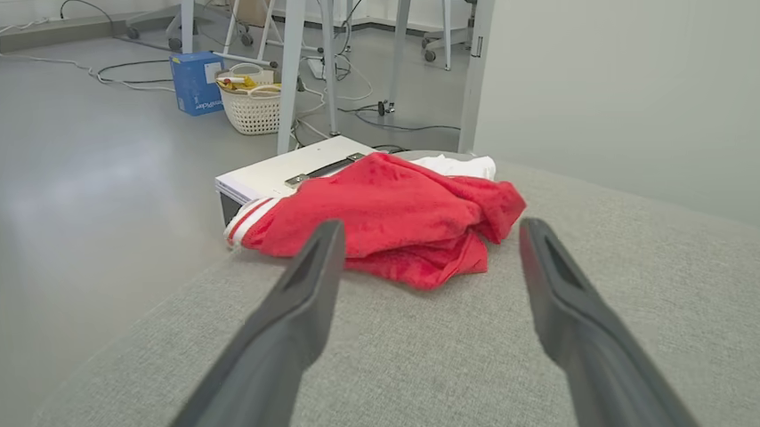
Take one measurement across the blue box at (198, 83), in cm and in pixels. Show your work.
True span ~ 21.3 cm
Endpoints: (195, 53), (202, 114)
Span in pixels = sqrt((202 - 195)**2 + (114 - 53)**2) = 61 px
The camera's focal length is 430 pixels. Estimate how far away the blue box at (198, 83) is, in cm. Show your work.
Depth = focal length * true span / span in pixels = 430 * 21.3 / 61 = 150.1 cm
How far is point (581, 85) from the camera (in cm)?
68.4
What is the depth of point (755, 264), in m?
0.364
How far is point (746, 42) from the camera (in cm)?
55.6
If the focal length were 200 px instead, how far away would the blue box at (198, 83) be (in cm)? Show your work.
Depth = focal length * true span / span in pixels = 200 * 21.3 / 61 = 69.8 cm
